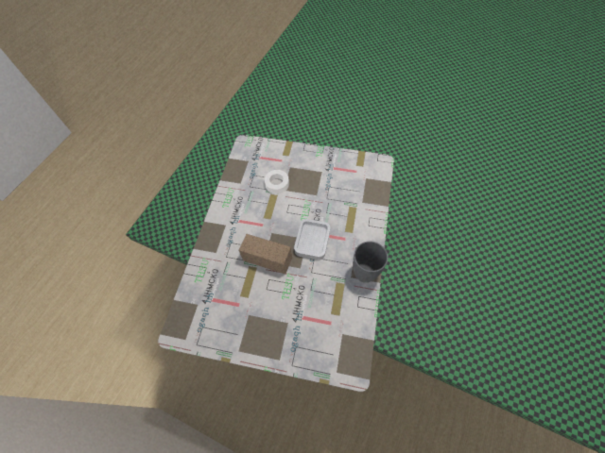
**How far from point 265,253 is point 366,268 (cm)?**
21 cm

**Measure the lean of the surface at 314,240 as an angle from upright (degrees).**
90 degrees

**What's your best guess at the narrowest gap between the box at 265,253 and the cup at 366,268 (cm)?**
12 cm

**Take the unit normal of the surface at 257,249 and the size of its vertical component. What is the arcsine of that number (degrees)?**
89 degrees

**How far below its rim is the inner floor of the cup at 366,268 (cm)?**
8 cm

